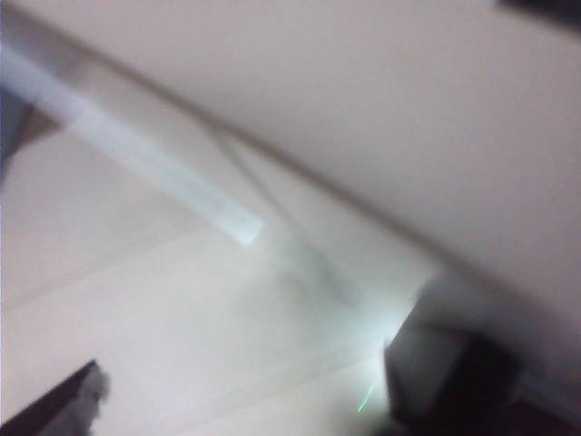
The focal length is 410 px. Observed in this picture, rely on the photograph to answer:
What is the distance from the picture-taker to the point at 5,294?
1.140 ft

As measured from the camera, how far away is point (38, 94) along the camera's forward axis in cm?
36.4

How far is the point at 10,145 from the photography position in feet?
1.185

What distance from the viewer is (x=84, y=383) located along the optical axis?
89 mm

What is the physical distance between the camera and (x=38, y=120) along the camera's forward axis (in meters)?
0.364

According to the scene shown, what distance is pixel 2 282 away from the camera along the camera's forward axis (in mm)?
349

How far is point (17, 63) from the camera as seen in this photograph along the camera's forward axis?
13.71 inches

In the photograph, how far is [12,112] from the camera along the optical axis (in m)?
0.352

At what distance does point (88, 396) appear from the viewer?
9.1 cm
